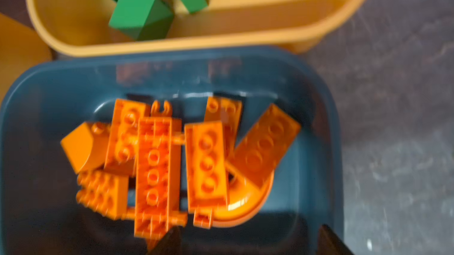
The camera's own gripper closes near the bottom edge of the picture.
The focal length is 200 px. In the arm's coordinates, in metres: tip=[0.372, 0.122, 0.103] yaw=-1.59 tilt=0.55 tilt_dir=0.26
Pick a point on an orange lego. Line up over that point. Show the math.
Orange lego: pixel (252, 162)
Where the gripper would land: (262, 195)
Gap right in the picture ≈ -0.006 m
Gap up in the picture ≈ 0.028 m
Picture right, in the arm's axes = (cos(yaw), sin(yaw)) = (cos(-1.59), sin(-1.59)) = (-0.019, -1.000)
Picture up, in the arm's axes = (-sin(yaw), cos(yaw)) = (1.000, -0.019)
Move = gap right × picture right + gap up × picture up = -0.006 × (-0.019, -1.000) + 0.028 × (1.000, -0.019) = (0.028, 0.005) m
Target = tip + move = (0.372, 0.122) + (0.028, 0.005) = (0.400, 0.127) m
Distance to move = √(0.028² + 0.005²) = 0.028 m
Already lined up (within 0.02 m)? 0.028 ≥ 0.02, so no
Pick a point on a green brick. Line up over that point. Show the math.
Green brick: pixel (142, 16)
Where the gripper would land: (262, 195)
Gap right in the picture ≈ -0.100 m
Gap up in the picture ≈ 0.140 m
Picture right, in the arm's axes = (cos(yaw), sin(yaw)) = (cos(-1.59), sin(-1.59)) = (-0.019, -1.000)
Picture up, in the arm's axes = (-sin(yaw), cos(yaw)) = (1.000, -0.019)
Move = gap right × picture right + gap up × picture up = -0.100 × (-0.019, -1.000) + 0.140 × (1.000, -0.019) = (0.142, 0.097) m
Target = tip + move = (0.372, 0.122) + (0.142, 0.097) = (0.514, 0.219) m
Distance to move = √(0.142² + 0.097²) = 0.172 m
Already lined up (within 0.02 m)? 0.172 ≥ 0.02, so no
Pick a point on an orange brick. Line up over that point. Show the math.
Orange brick: pixel (102, 194)
Where the gripper would land: (262, 195)
Gap right in the picture ≈ -0.142 m
Gap up in the picture ≈ -0.004 m
Picture right, in the arm's axes = (cos(yaw), sin(yaw)) = (cos(-1.59), sin(-1.59)) = (-0.019, -1.000)
Picture up, in the arm's axes = (-sin(yaw), cos(yaw)) = (1.000, -0.019)
Move = gap right × picture right + gap up × picture up = -0.142 × (-0.019, -1.000) + (-0.004) × (1.000, -0.019) = (-0.001, 0.142) m
Target = tip + move = (0.372, 0.122) + (-0.001, 0.142) = (0.371, 0.264) m
Distance to move = √((-0.001)² + 0.142²) = 0.142 m
Already lined up (within 0.02 m)? 0.142 ≥ 0.02, so no
